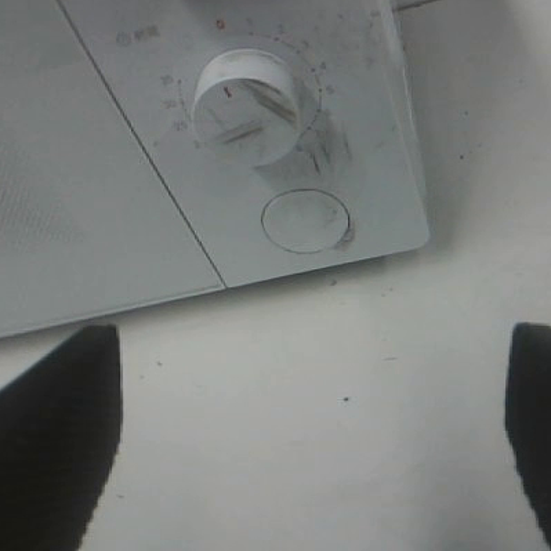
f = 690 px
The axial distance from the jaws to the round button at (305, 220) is 6.1 inches.
